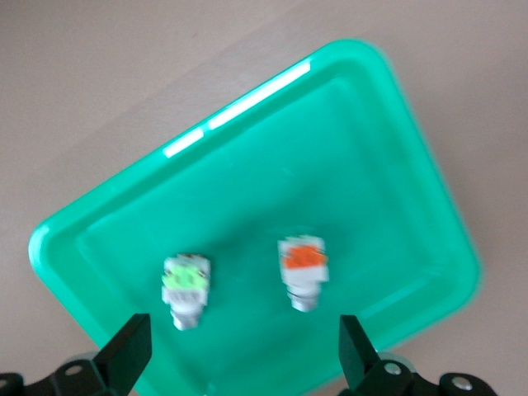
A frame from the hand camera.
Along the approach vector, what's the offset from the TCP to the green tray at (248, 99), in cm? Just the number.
9
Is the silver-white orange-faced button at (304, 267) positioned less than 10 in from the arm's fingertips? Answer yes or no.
Yes.
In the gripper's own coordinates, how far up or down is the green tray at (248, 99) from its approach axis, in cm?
13 up
